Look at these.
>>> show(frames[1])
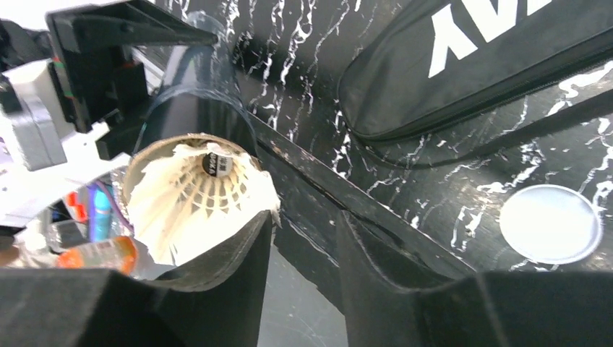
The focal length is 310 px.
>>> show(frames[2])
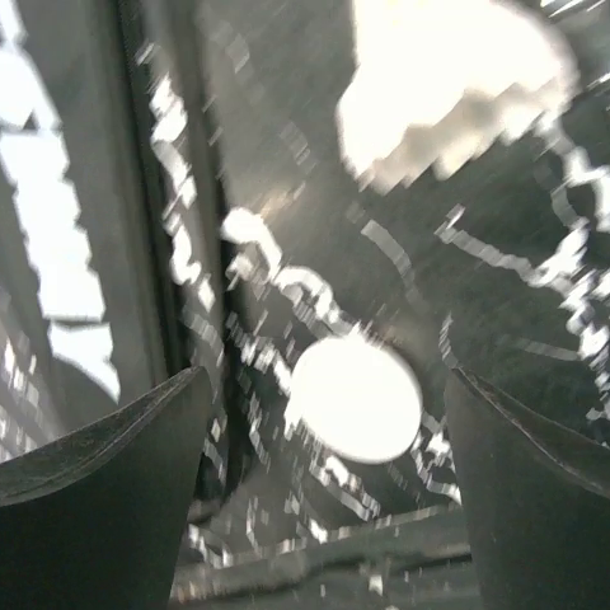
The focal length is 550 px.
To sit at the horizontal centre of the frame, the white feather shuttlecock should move left.
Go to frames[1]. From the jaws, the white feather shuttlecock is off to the left as seen in the photo.
